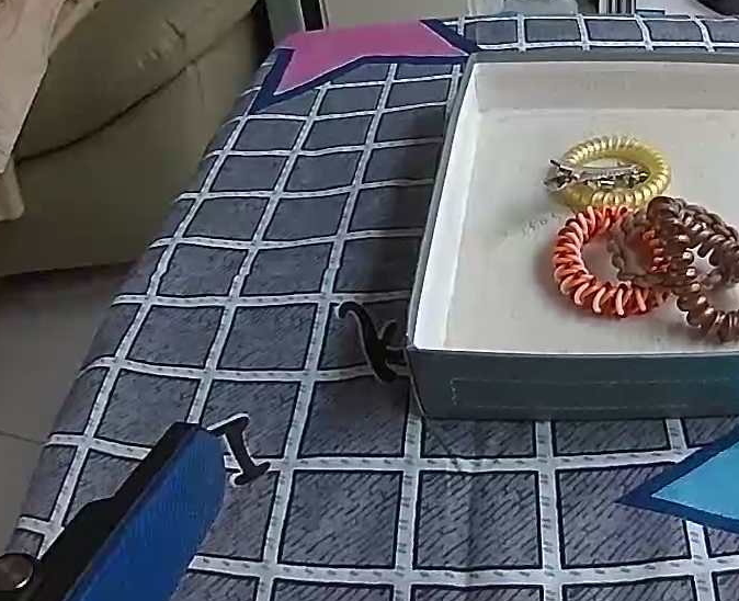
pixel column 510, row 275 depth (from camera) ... 10.4 in
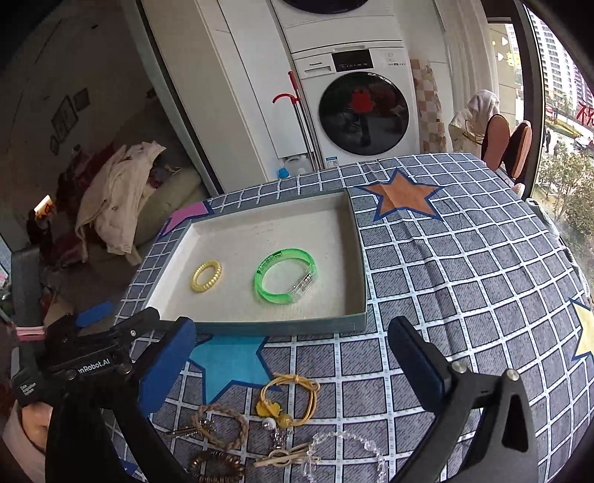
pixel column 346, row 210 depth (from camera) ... 13.2 in
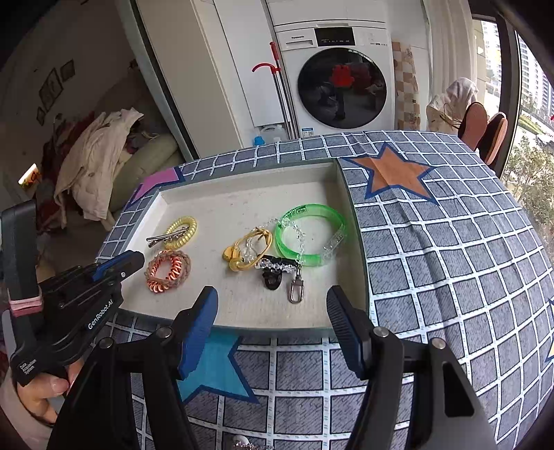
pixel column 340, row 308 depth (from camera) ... 3.6 in
